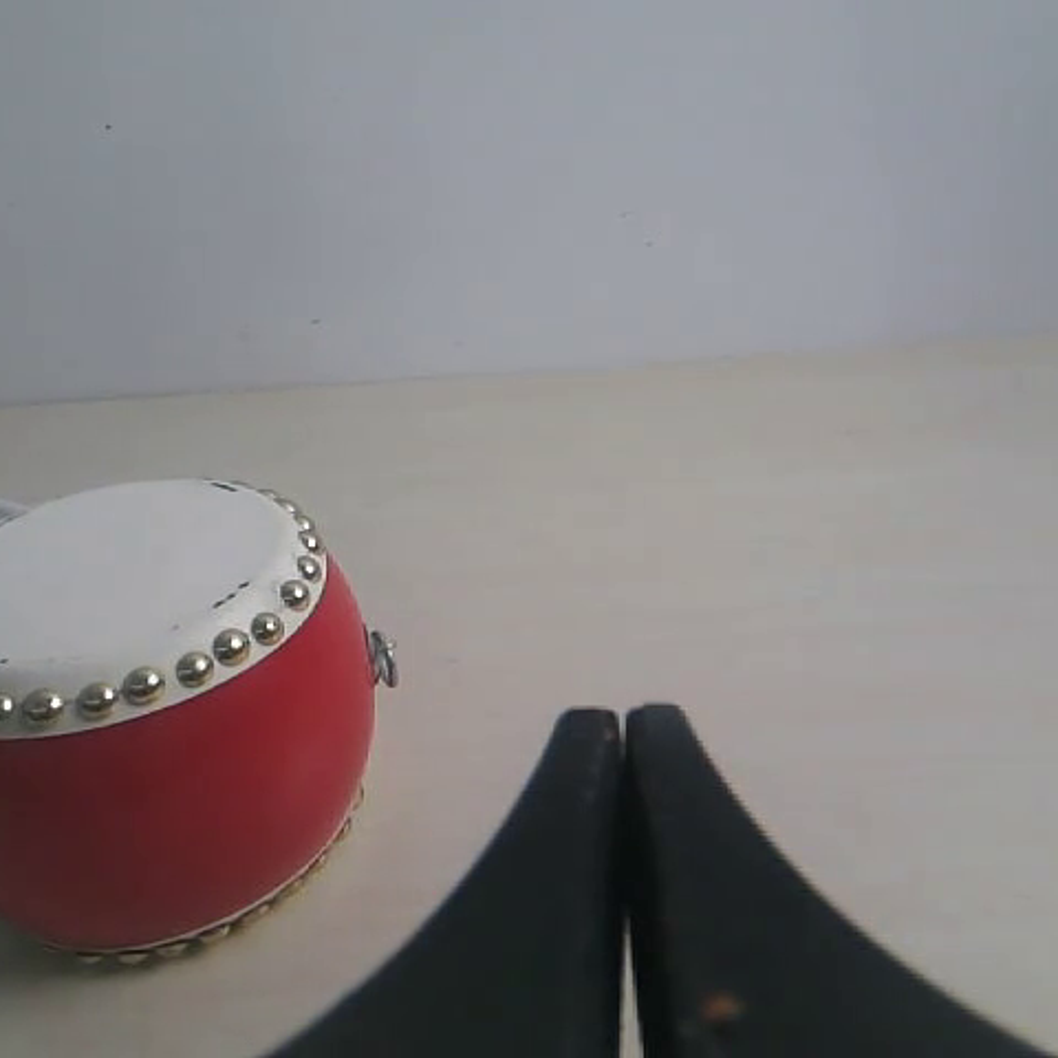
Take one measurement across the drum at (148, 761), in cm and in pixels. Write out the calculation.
Physical size ≈ 14.6 cm
Endpoints: (148, 481), (148, 957)
Apparent size = 957 − 481 = 476 px
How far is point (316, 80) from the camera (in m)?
0.603
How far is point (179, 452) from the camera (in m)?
0.616
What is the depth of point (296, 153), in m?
0.625
